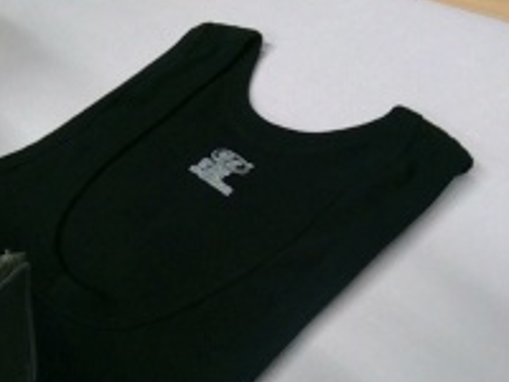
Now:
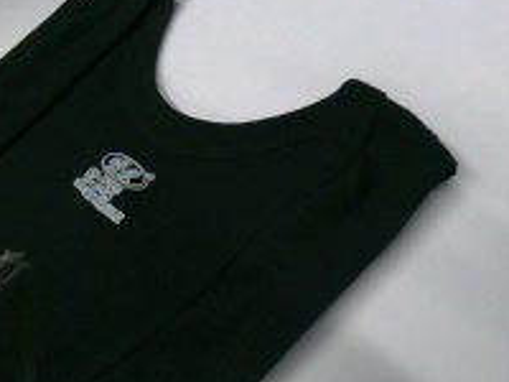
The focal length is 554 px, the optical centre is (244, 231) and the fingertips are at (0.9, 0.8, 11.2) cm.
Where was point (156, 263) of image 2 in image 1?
[259, 220]
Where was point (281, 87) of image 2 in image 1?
[346, 109]
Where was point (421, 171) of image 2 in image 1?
[448, 166]
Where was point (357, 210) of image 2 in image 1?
[404, 187]
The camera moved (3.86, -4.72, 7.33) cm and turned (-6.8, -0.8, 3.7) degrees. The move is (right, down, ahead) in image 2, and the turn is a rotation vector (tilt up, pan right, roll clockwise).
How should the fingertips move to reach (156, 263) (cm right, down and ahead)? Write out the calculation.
In image 1: (259, 220)
Lens distortion: small
Corrected for the turn = (259, 220) rotated by (6.8, 0.8, -3.7) degrees = (264, 153)
Shift in y = 153 - 263 = -110 px
Pixels from centre = 153 - 231 = -78 px
Depth = (focal length · move down - pixels from centre · move ahead) / shift = (554 · (-4.72) - (-78) · 7.33) / (-110) = (-2614.88 - (-571.74)) / (-110) = -2043.14 / (-110) = 18.6 cm
Right of the camera = (x - centre x) · depth / focal length = (156 - 244) · 18.6 / 554 = -3.0 cm
Down from the camera = (y - centre y) · depth / focal length = (263 - 231) · 18.6 / 554 = 1.1 cm
From the fingertips = (right, down, depth) - fingertips = (-3.0, 1.1, 18.6) - (0.9, 0.8, 11.2) = (-3.9, 0.3, 7.4) cm
Would closing now pinch that exact spot? no
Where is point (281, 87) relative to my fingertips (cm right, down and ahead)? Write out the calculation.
In image 1: (346, 109)
Lens distortion: small
Corrected for the turn = (346, 109) rotated by (6.8, 0.8, -3.7) degrees = (347, 31)
Shift in x = 347 - 281 = 66 px
Pixels from centre = 347 - 244 = 103 px
Depth = (focal length · move right - pixels from centre · move ahead) / shift = (554 · 3.86 - 103 · 7.33) / 66 = (2138.44 - 754.99) / 66 = 1383.45 / 66 = 21.0 cm
Right of the camera = (x - centre x) · depth / focal length = (281 - 244) · 21.0 / 554 = 1.4 cm
Down from the camera = (y - centre y) · depth / focal length = (87 - 231) · 21.0 / 554 = -5.5 cm
From the fingertips = (right, down, depth) - fingertips = (1.4, -5.5, 21.0) - (0.9, 0.8, 11.2) = (0.5, -6.3, 9.8) cm
Would closing now pinch that exact spot? no
